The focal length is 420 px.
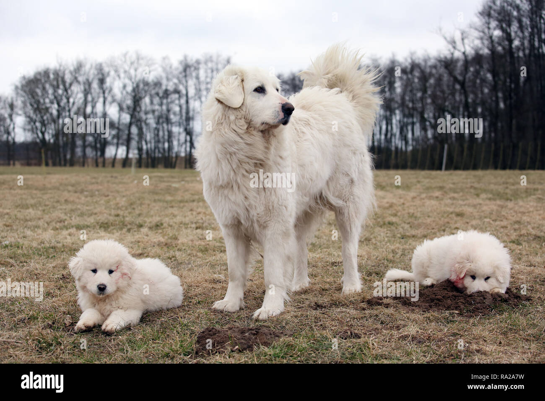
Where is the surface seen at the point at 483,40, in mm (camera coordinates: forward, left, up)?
(32625, -16209, 12274)

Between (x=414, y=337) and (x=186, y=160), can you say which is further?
(x=186, y=160)

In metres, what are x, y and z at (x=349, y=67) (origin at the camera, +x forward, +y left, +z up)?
(5.54, -1.01, 1.74)

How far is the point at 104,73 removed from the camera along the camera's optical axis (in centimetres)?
4378

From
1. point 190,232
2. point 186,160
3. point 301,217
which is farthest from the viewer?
point 186,160

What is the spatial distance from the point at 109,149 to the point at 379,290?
44.3 metres

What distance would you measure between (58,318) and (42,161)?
47.1 m

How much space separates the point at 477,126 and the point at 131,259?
113 feet

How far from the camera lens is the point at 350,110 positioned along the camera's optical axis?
5309mm

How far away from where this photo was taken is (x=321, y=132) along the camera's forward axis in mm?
4695

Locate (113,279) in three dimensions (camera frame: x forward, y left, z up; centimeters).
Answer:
(357, 134, -67)

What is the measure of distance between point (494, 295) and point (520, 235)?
12.8 feet

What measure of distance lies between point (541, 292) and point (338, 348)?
2.57m

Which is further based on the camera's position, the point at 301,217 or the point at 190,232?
the point at 190,232

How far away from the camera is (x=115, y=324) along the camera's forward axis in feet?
11.2

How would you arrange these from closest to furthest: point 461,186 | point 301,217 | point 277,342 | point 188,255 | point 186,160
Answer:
point 277,342 → point 301,217 → point 188,255 → point 461,186 → point 186,160

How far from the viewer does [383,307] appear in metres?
3.95

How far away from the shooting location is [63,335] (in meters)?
3.33

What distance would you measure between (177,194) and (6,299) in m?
9.45

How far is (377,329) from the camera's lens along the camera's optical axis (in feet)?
11.2

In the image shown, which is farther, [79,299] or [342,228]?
[342,228]

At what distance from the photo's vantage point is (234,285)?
4.12 metres

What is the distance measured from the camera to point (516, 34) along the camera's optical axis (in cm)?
3177
